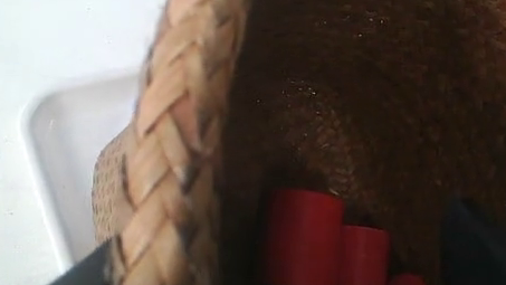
Measure how far the white tray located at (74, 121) is from the gripper's fingertips. In millimetres, please. No need to be exact.
264
